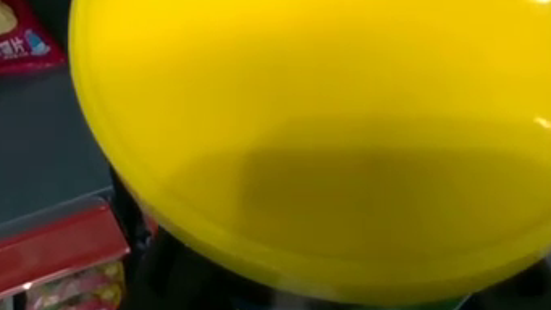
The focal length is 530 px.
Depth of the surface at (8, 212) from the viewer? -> approximately 35.2 centimeters
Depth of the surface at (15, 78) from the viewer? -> approximately 44.2 centimeters
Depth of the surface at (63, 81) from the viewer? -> approximately 43.3 centimeters
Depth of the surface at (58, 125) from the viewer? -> approximately 40.2 centimeters
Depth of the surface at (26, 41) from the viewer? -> approximately 43.2 centimeters
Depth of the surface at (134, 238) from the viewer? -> approximately 36.3 centimeters
